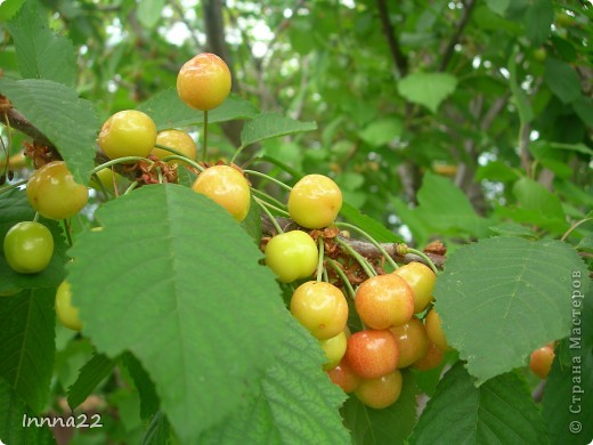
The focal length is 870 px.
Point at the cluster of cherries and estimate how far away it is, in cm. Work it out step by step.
Location: (370, 302)
Edge pixels: (287, 202), (401, 382)
Size in the image = sqrt((401 - 287)^2 + (382 - 202)^2) = 213 px
Real size: about 6.6 cm
Depth = focal length * real size / size in the image = 870 * 6.6 / 213 = 27.0 cm
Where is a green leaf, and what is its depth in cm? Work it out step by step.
Location: (178, 300)
Edge pixels: (121, 197), (237, 405)
Size in the image = sqrt((237 - 121)^2 + (405 - 197)^2) = 238 px
Real size: about 5.7 cm
Depth = focal length * real size / size in the image = 870 * 5.7 / 238 = 20.8 cm
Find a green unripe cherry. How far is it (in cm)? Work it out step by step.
Location: (292, 256)
Edge pixels: (266, 256), (318, 256)
Size in the image = 318 - 266 = 52 px
Real size: about 1.6 cm
Depth = focal length * real size / size in the image = 870 * 1.6 / 52 = 26.8 cm
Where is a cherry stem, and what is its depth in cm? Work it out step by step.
Location: (372, 242)
Edge pixels: (335, 223), (398, 266)
Size in the image = sqrt((398 - 335)^2 + (266 - 223)^2) = 76 px
Real size: about 2.5 cm
Depth = focal length * real size / size in the image = 870 * 2.5 / 76 = 28.6 cm
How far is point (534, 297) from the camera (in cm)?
25.5
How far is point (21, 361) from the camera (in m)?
0.30
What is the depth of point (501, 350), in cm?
24.1
